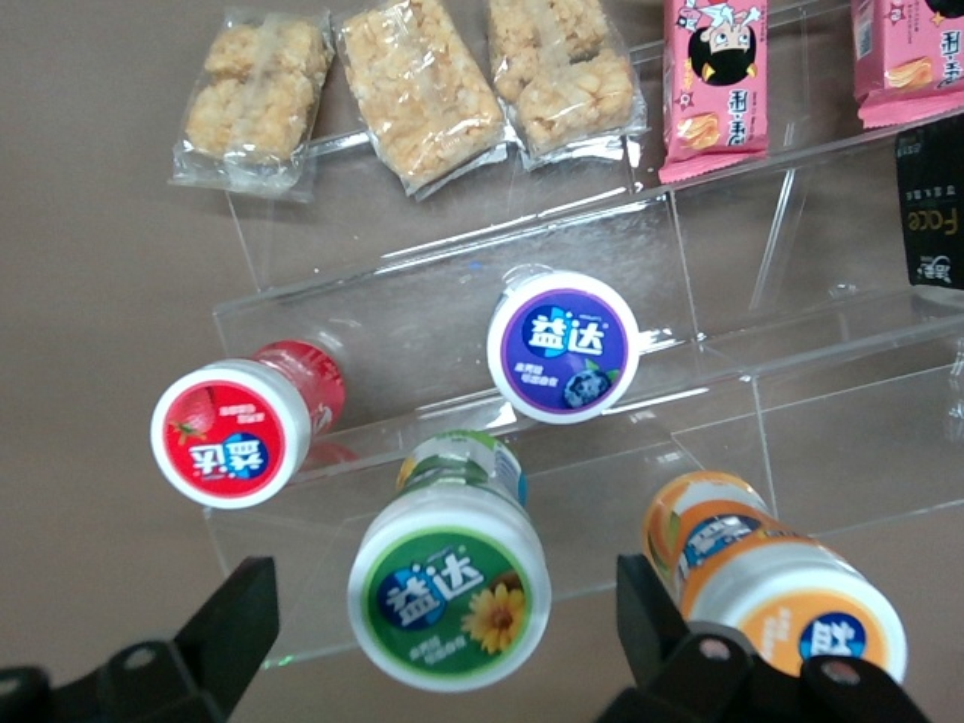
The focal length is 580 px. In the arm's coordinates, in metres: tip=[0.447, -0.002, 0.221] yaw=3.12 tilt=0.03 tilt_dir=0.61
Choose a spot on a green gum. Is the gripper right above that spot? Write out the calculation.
Green gum: pixel (451, 588)
Going straight down, the gripper lands at: (452, 561)
Gap right in the picture ≈ 0.000 m
Gap up in the picture ≈ -0.007 m
Picture right, in the arm's axes = (cos(yaw), sin(yaw)) = (cos(3.12), sin(3.12)) = (-1.000, 0.022)
Picture up, in the arm's axes = (-sin(yaw), cos(yaw)) = (-0.022, -1.000)
Move = gap right × picture right + gap up × picture up = 0.000 × (-1.000, 0.022) + (-0.007) × (-0.022, -1.000) = (0.000, 0.007) m
Target = tip + move = (0.447, -0.002) + (0.000, 0.007) = (0.447, 0.005) m
Distance to move = √(0.000² + 0.007²) = 0.007 m
Lined up (within 0.02 m)? 0.007 < 0.02, so yes
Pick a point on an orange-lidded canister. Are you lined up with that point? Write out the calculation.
Orange-lidded canister: pixel (776, 579)
Going straight down, the gripper lands at: (452, 561)
Gap right in the picture ≈ 0.088 m
Gap up in the picture ≈ -0.007 m
Picture right, in the arm's axes = (cos(yaw), sin(yaw)) = (cos(3.12), sin(3.12)) = (-1.000, 0.022)
Picture up, in the arm's axes = (-sin(yaw), cos(yaw)) = (-0.022, -1.000)
Move = gap right × picture right + gap up × picture up = 0.088 × (-1.000, 0.022) + (-0.007) × (-0.022, -1.000) = (-0.088, 0.009) m
Target = tip + move = (0.447, -0.002) + (-0.088, 0.009) = (0.359, 0.007) m
Distance to move = √((-0.088)² + 0.009²) = 0.088 m
Lined up (within 0.02 m)? 0.088 ≥ 0.02, so no
